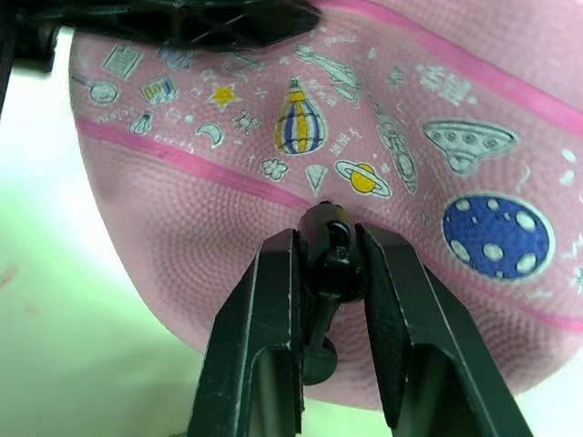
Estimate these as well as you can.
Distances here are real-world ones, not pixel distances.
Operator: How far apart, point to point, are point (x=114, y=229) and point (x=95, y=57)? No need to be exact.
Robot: 5 cm
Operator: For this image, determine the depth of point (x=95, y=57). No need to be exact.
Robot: 11 cm
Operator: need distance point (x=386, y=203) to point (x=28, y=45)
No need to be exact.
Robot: 11 cm
